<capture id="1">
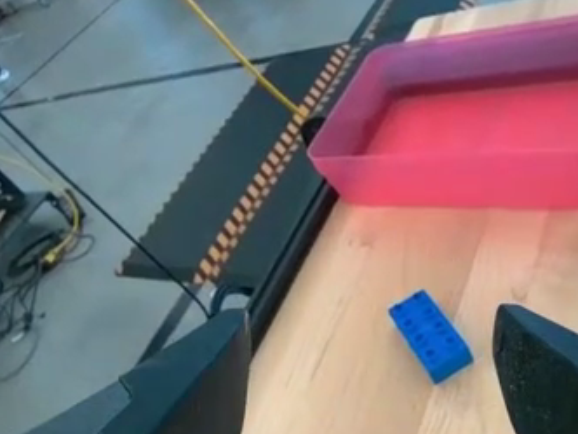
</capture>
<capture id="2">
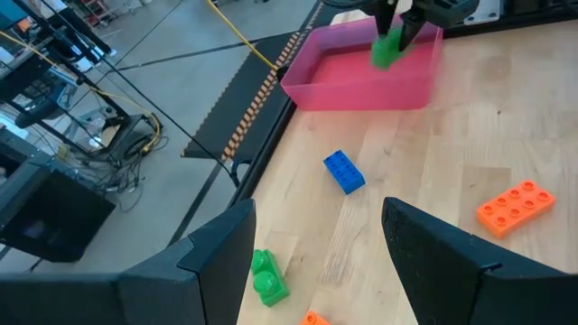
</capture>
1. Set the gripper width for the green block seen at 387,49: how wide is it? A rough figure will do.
0.04 m.
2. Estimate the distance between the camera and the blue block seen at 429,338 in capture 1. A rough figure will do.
0.39 m.
